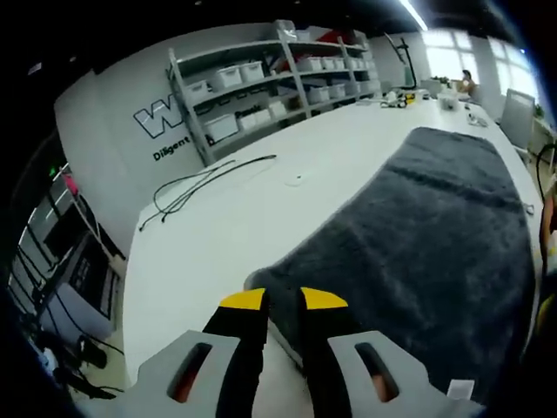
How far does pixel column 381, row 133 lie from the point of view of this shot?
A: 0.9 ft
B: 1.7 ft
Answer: B
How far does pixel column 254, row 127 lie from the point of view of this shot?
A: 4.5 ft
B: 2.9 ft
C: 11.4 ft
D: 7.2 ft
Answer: D
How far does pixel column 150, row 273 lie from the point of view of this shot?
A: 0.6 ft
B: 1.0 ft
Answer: B
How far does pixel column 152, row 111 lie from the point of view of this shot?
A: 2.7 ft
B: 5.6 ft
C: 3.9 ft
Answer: B
